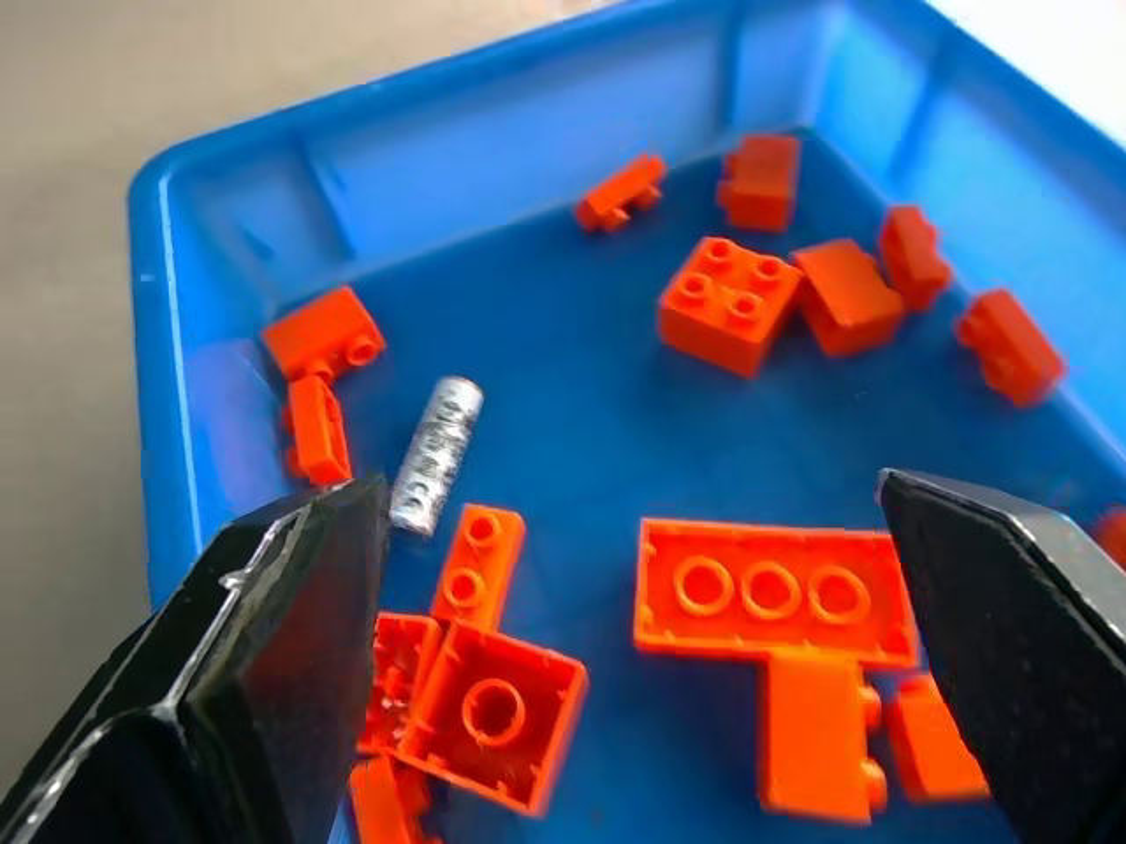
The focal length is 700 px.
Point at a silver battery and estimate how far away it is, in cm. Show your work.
Position in the image: (431, 465)
Opposite edges: (411, 445), (460, 464)
Span in the image = sqrt((460 - 411)**2 + (464 - 445)**2) = 53 px
Physical span ~ 1.4 cm
Distance from the camera = focal length * physical span / span in the image = 700 * 1.4 / 53 = 18.5 cm
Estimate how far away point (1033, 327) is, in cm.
18.0
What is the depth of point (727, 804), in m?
0.14
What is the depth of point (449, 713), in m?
0.15
